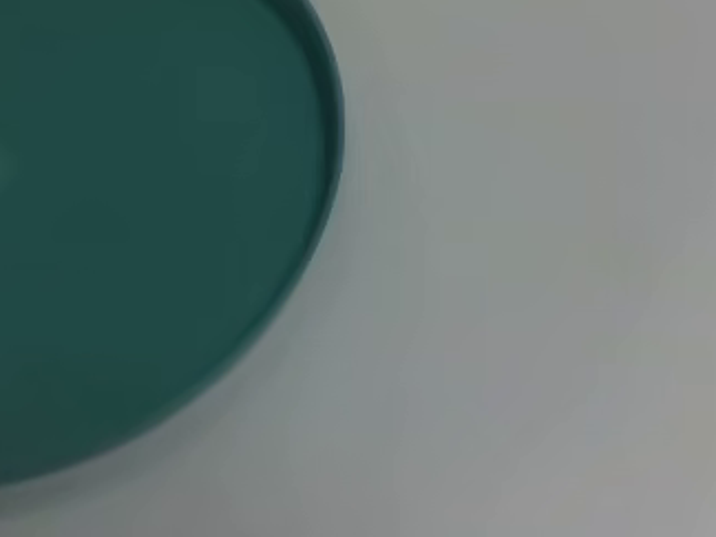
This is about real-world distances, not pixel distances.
Query: what is distance between the point at (341, 314) and the point at (650, 533)
Result: 110 millimeters
Query: Along the viewing direction, how far away is the point at (339, 224)?
Result: 417 millimeters
Query: Please give distance of the point at (58, 520) from the point at (82, 217).
Result: 96 millimeters
Query: What's the distance to the point at (593, 467) from the camera position?
Result: 375 millimeters
